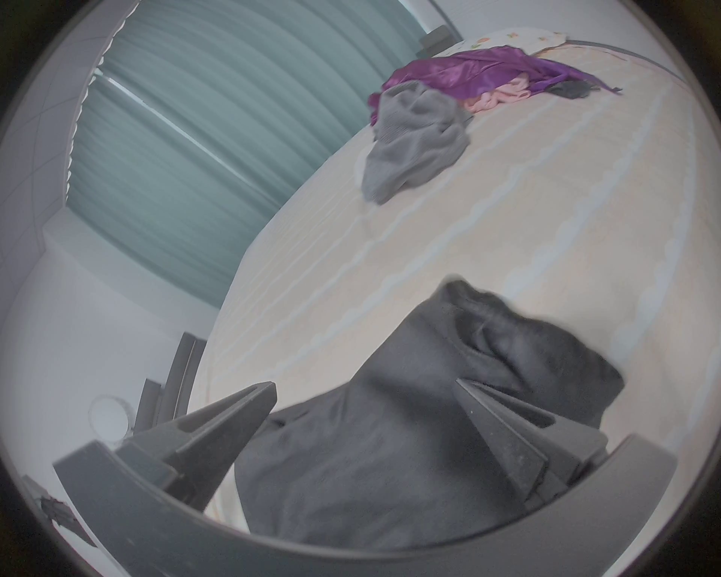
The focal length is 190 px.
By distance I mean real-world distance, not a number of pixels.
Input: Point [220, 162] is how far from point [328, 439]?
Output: 173.2 cm
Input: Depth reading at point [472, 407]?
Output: 7.3 cm
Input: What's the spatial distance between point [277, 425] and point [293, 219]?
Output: 63.1 cm
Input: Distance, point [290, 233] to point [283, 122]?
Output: 107.0 cm
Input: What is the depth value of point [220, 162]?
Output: 107.7 cm
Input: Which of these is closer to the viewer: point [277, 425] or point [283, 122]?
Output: point [277, 425]
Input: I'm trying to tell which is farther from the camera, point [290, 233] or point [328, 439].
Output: point [290, 233]
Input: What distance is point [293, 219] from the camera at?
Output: 65.1 cm
